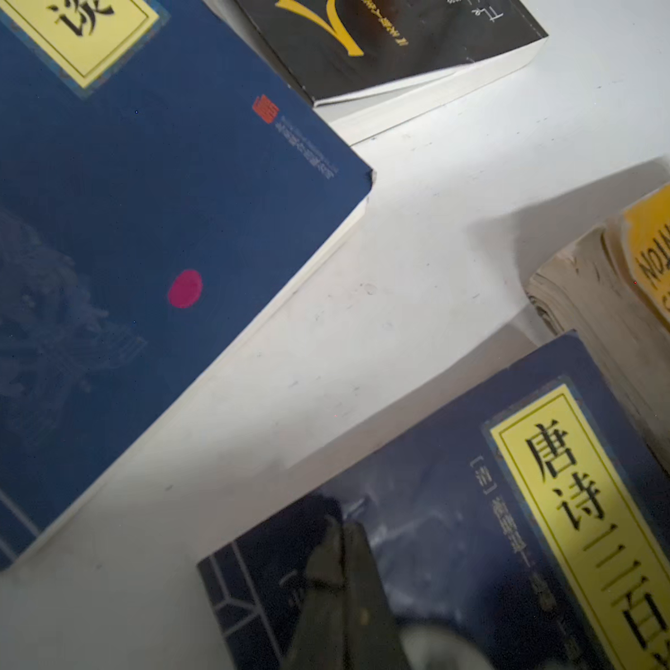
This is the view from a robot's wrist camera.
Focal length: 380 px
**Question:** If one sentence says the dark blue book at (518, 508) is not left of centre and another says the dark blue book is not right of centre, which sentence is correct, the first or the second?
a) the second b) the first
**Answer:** b

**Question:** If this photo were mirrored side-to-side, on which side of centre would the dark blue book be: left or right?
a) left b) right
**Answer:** a

